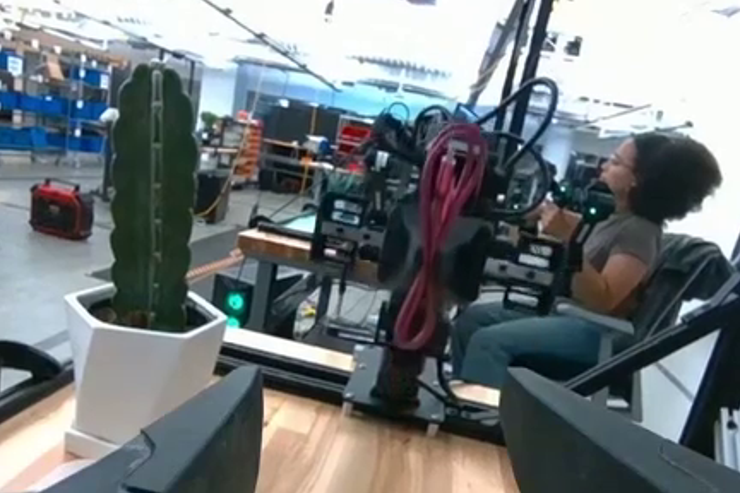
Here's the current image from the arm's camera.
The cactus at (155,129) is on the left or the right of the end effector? Pretty sure it's left.
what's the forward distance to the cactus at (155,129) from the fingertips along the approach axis Something like 0.382 meters.
